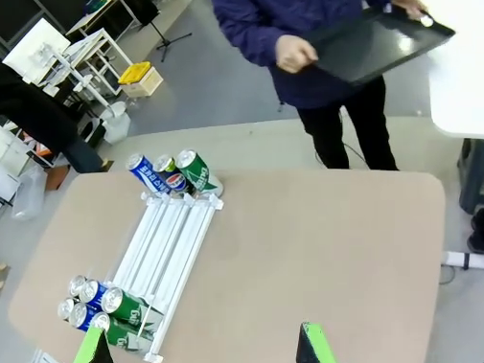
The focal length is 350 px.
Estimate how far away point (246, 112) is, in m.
2.39
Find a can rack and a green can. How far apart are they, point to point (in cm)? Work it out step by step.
Can rack: at (163, 250), depth ≈ 80.2 cm
Green can: at (120, 305), depth ≈ 59.8 cm
Offset in the image plane ≈ 9.8 cm
Depth offset = 80.2 - 59.8 = 20.4 cm
Total distance = √(offset in the image plane² + depth offset²) = √(9.8² + 20.4²) = 22.6 cm
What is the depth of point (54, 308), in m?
0.92
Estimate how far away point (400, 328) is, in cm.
47.5
